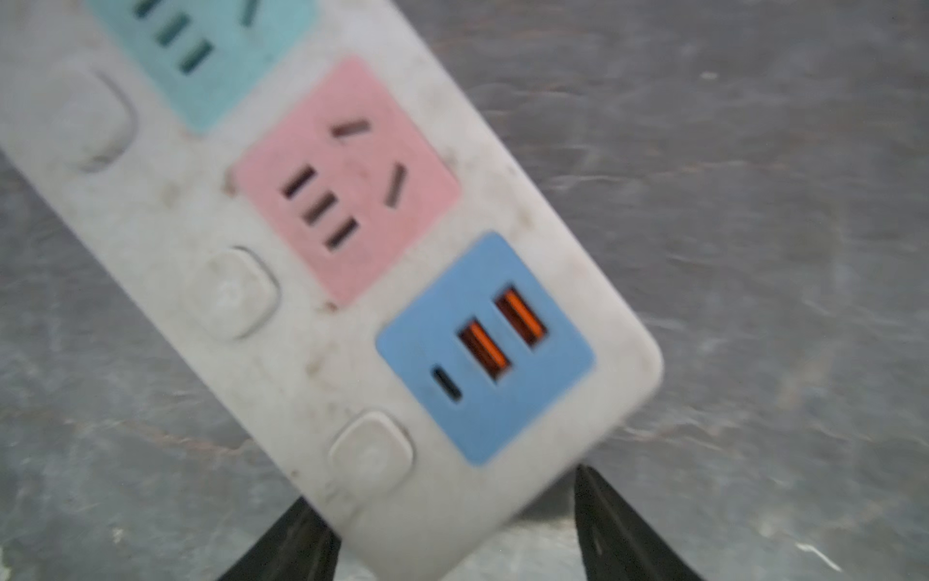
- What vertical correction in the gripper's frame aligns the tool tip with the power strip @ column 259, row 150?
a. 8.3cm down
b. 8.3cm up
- b. 8.3cm up
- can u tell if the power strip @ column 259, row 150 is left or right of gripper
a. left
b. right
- a. left
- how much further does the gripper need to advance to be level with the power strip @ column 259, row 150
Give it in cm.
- 1.0cm
